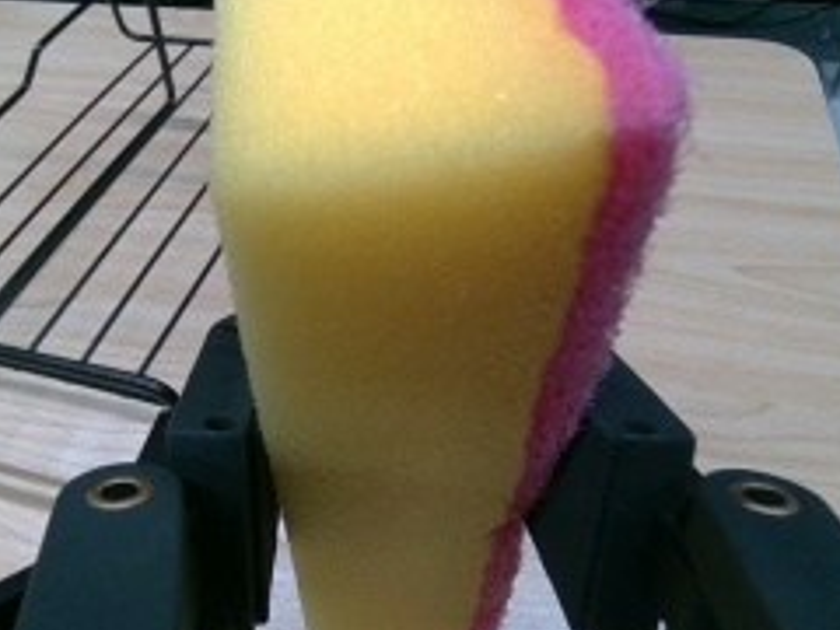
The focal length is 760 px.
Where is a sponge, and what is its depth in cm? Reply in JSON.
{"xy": [453, 85], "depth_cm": 4.2}
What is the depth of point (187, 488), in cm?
7.5
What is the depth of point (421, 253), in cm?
4.7
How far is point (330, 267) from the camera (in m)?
0.048
